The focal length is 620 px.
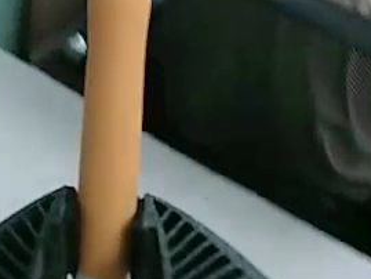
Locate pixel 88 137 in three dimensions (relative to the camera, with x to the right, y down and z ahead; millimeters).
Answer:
(-20, 0, 129)

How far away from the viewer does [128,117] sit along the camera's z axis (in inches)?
5.05

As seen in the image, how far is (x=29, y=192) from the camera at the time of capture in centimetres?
49.7

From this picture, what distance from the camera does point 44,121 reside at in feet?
1.826

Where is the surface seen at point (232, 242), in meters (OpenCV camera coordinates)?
(0.039, 0.085, 0.527)

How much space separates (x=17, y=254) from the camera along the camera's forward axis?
108 millimetres

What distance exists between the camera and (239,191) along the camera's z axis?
570 mm

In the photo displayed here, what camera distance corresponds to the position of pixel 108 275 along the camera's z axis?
13.0 cm

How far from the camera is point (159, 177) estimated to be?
552 millimetres

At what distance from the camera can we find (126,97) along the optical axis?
12.7cm

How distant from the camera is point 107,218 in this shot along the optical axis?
129mm

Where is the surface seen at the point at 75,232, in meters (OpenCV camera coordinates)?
(-0.023, 0.019, 0.127)
